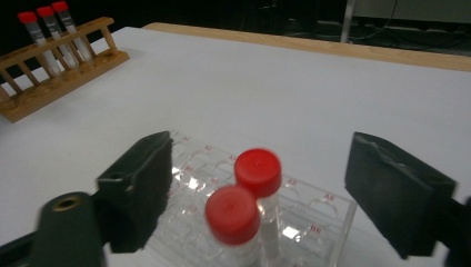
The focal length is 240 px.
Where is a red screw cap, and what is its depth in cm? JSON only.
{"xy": [231, 210], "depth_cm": 8.9}
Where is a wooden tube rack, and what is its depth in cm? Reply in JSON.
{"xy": [20, 104], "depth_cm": 40.2}
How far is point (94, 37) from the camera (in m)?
1.29
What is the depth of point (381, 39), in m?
1.74
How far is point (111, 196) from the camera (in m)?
0.06
